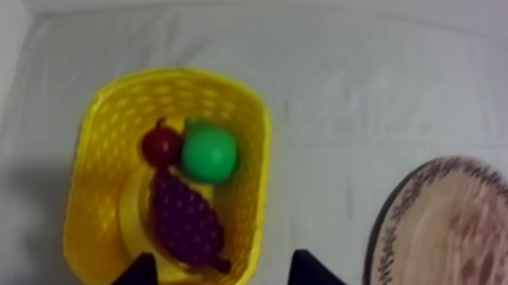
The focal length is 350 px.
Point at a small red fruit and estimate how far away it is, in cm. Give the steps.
Location: (159, 146)
Endpoints: (147, 132), (177, 162)
Apparent size = √((177 − 147)² + (162 − 132)²) = 42 px
Actual size ≈ 5.0 cm
Distance = focal length × actual size / apparent size = 350 × 5.0 / 42 = 41.7 cm
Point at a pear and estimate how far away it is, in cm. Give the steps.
Location: (210, 155)
Endpoints: (206, 184), (214, 125)
Apparent size = √((214 − 206)² + (184 − 125)²) = 60 px
Actual size ≈ 6.8 cm
Distance = focal length × actual size / apparent size = 350 × 6.8 / 60 = 39.7 cm
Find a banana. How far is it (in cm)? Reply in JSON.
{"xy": [134, 211], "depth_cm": 39.9}
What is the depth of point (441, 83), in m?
0.473
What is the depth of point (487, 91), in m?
0.470
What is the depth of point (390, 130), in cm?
45.6
